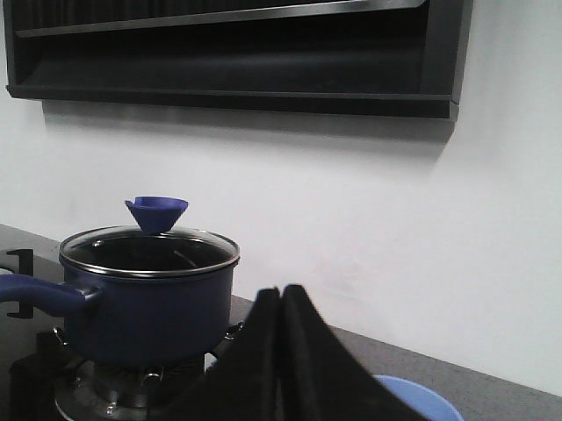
How far does the dark range hood at (238, 53) lie from the point of view of this shot? Answer: About 63.9 cm.
Please tell me the depth of the pot at (145, 312) as seen from the camera. Answer: About 35.6 cm.
distance from camera to the point at (380, 235)? Answer: About 60.0 cm.
Find the real distance, not the image one, between the blue knob at (156, 214) and the pot at (145, 312). Answer: About 9.6 cm.
